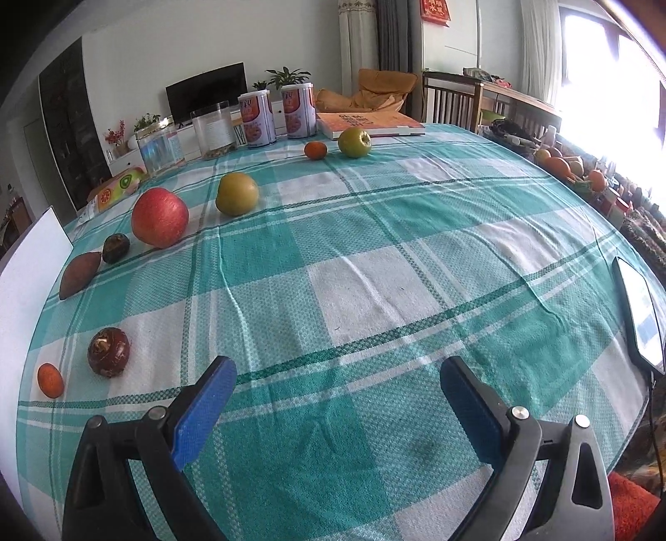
What's the straight distance from the surface at (441, 87) over to the surface at (553, 306), in millimeters? Number only.
2437

Would you say the surface at (224, 157) lies more than 1100 millimeters from where the camera is? True or false?
false

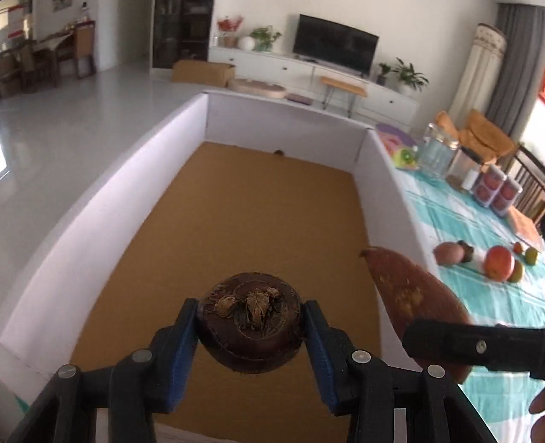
What's the straight distance from the surface at (210, 322) over to the surface at (301, 415), in millimeters? Number only.
146

Would you say the surface at (173, 227) lies more than 100 millimeters from where the camera is? True or false?
true

